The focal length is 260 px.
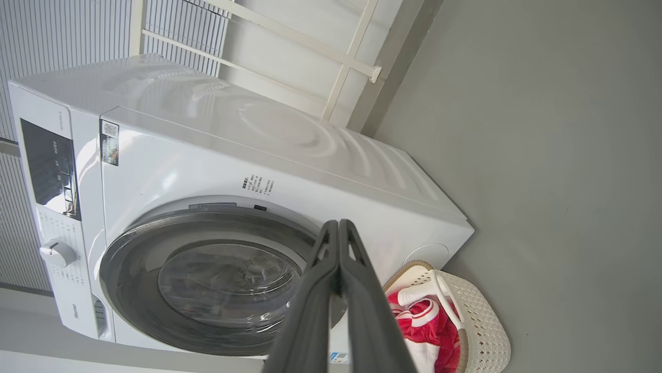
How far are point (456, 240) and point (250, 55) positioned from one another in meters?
1.114

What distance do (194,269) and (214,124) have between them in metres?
0.297

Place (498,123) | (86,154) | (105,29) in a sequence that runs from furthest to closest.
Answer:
(105,29) → (498,123) → (86,154)

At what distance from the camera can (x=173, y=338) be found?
0.578 meters

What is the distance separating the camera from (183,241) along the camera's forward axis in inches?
16.88

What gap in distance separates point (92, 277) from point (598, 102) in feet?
3.188

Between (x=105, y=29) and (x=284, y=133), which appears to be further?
(x=105, y=29)

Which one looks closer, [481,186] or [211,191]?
[211,191]

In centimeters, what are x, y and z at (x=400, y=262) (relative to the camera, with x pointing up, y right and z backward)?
(-17.1, 15.4, -55.8)

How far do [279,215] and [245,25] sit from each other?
0.996 metres

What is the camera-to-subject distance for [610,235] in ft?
1.090

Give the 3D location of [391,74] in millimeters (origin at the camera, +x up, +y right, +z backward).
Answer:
(467, 262, -1072)

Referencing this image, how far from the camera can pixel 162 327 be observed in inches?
21.87

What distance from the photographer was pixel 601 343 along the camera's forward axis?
309mm

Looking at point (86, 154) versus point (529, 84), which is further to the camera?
point (529, 84)

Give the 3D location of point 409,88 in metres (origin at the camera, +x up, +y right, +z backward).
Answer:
(0.388, 0.320, -1.018)

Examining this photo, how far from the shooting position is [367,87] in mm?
1207

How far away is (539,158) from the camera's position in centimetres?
45.7

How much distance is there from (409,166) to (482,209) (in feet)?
0.758

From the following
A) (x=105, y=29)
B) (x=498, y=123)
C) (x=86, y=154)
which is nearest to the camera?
(x=86, y=154)

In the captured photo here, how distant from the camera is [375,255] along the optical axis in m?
0.528

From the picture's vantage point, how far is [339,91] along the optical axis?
1.189 m

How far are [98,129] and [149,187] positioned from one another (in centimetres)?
10.7
